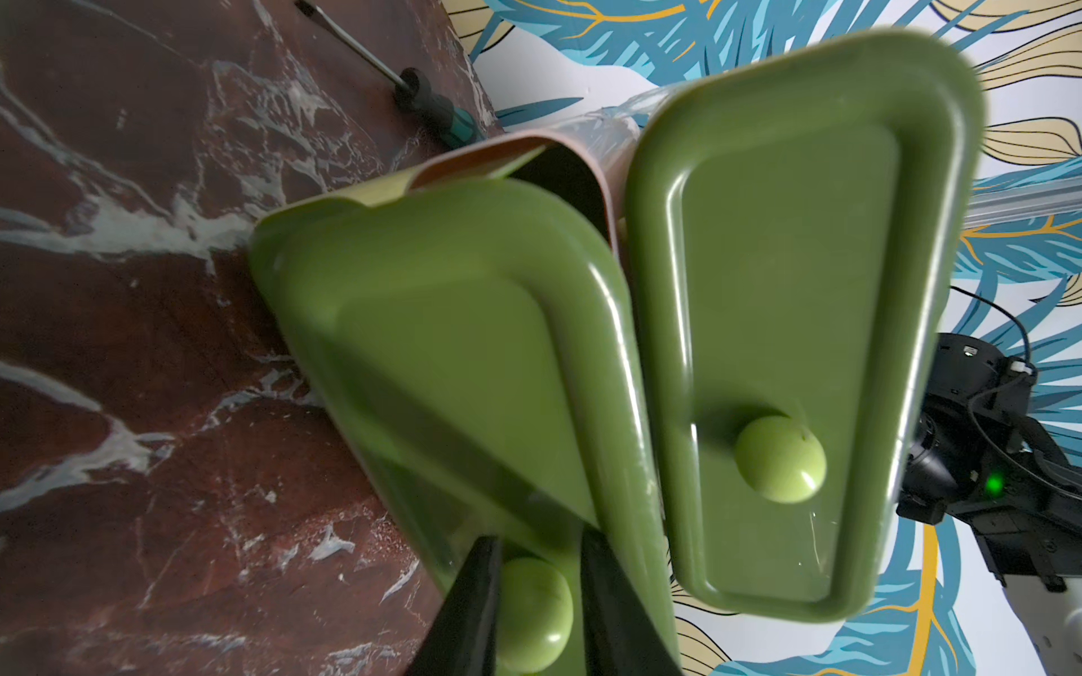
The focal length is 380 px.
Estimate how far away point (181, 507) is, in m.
0.128
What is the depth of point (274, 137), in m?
0.173
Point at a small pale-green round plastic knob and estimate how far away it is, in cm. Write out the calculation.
Location: (779, 449)
Edge pixels: (747, 425), (814, 493)
Apparent size = √((814 − 747)² + (493 − 425)²) = 95 px
Real size ≈ 2.4 cm
Depth = focal length × real size ÷ apparent size = 380 × 2.4 ÷ 95 = 9.6 cm
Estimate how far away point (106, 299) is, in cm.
11.6
